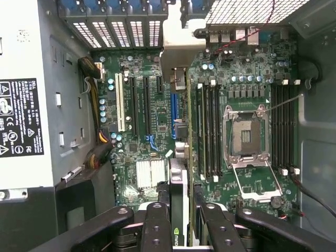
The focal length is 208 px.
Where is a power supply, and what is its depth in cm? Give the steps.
Pixel: (25, 105)
Opposite edges: (47, 13), (47, 186)
Size in pixels = 186 − 13 = 173 px
Physical size ≈ 15.1 cm
Distance from the camera = focal length × physical size ÷ size in pixels = 208 × 15.1 ÷ 173 = 18.2 cm
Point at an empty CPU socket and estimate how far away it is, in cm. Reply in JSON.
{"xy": [247, 134], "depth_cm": 33.3}
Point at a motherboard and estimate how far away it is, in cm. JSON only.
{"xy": [139, 157], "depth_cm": 32.4}
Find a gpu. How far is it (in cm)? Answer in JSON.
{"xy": [179, 226], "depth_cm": 12.9}
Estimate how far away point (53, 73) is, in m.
0.188
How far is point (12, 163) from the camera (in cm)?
17.1
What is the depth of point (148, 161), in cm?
32.2
